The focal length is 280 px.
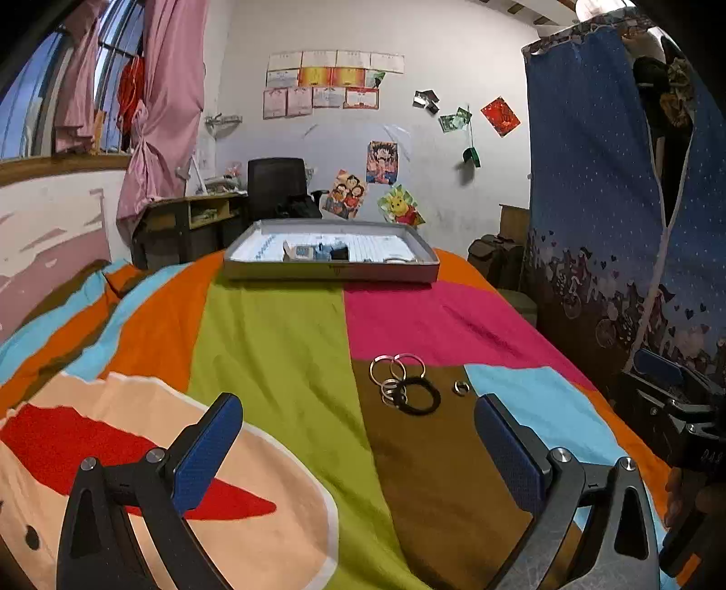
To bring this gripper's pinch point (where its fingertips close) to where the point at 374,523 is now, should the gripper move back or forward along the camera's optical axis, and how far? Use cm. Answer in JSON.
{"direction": "forward", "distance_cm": 4.0}

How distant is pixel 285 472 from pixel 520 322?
41.7cm

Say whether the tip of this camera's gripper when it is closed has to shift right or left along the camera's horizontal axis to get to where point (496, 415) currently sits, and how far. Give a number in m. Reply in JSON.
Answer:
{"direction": "right", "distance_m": 0.050}

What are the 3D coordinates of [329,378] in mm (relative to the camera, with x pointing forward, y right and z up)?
(322, -35, -73)

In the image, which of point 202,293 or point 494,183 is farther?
point 494,183

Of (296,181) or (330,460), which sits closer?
(330,460)

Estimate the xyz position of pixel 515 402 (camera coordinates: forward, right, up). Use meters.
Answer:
(0.284, 0.187, -0.103)

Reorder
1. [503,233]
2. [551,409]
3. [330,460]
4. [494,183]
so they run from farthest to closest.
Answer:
1. [494,183]
2. [503,233]
3. [551,409]
4. [330,460]

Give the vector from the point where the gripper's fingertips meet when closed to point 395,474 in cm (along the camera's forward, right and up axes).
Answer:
(8.5, 3.3, -10.4)

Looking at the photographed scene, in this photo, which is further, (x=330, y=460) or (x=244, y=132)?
(x=244, y=132)

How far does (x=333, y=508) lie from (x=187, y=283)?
427 mm

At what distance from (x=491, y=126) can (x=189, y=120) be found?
2.409m

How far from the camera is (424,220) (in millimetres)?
2224

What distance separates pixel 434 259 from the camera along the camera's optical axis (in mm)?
449

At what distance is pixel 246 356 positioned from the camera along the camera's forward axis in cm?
33.4

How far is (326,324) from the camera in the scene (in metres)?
0.381

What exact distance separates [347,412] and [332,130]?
2.252 metres

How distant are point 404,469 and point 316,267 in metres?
0.294

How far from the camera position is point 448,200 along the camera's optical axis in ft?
7.075

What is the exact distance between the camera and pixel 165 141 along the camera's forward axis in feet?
3.599

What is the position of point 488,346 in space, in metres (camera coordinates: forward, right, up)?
(0.371, 0.187, -0.043)

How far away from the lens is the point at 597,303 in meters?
0.683

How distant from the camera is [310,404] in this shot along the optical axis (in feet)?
0.958

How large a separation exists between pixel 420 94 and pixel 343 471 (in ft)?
8.430

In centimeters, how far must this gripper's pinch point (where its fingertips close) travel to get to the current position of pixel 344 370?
20.6

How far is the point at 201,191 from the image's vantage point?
144.8 cm

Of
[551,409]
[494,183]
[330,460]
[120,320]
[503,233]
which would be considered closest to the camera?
[330,460]
